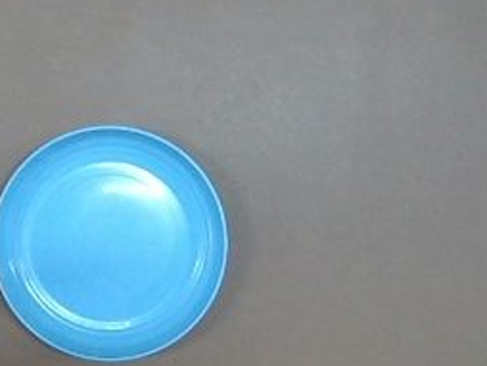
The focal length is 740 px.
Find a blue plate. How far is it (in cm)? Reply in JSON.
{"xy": [112, 232], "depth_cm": 63.7}
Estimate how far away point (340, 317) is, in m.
0.65
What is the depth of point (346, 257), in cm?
64.7
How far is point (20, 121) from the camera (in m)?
0.63
